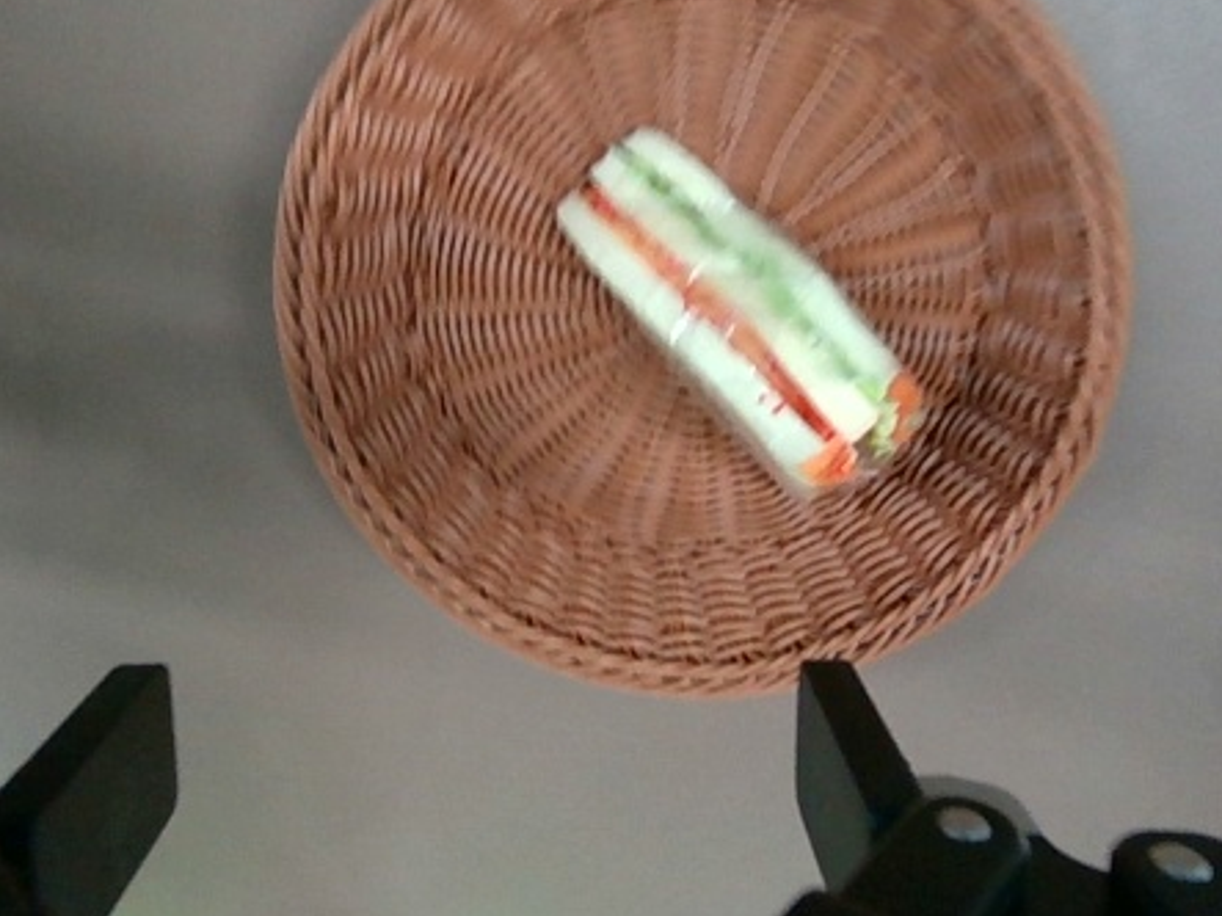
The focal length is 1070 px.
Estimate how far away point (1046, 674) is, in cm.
45.2
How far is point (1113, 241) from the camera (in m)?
0.35
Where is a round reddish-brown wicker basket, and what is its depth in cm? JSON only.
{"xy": [448, 478], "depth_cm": 41.8}
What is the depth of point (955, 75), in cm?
37.0
